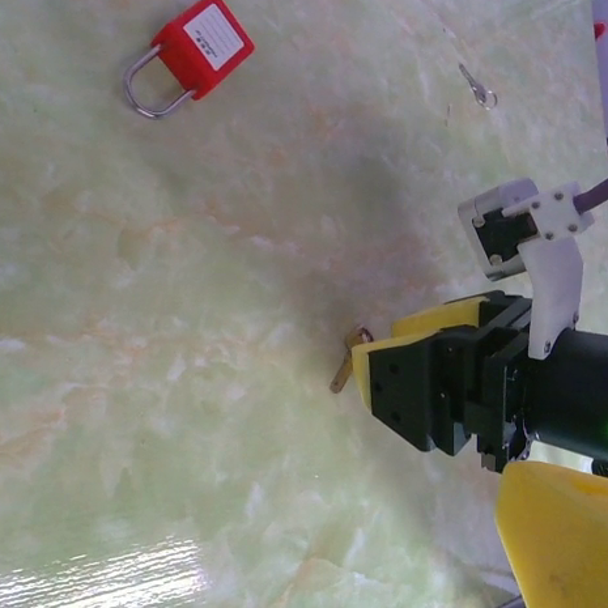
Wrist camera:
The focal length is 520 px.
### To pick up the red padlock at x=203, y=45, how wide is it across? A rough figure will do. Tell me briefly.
Just about 0.04m.

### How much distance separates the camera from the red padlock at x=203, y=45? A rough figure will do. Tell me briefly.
Somewhere near 0.27m.

